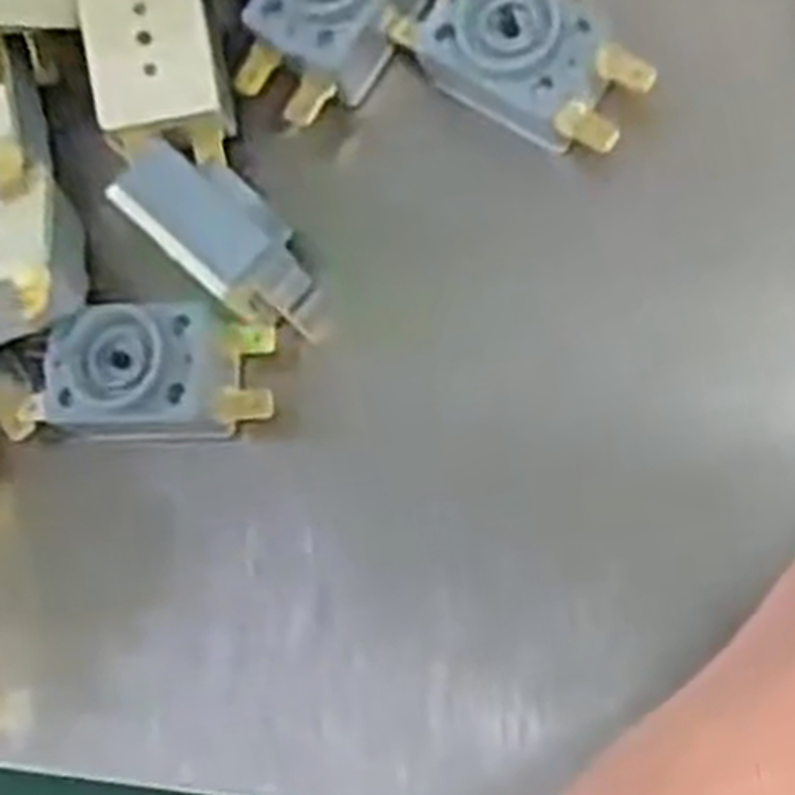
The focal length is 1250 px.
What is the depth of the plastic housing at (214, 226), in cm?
26.9
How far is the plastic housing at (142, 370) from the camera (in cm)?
27.2
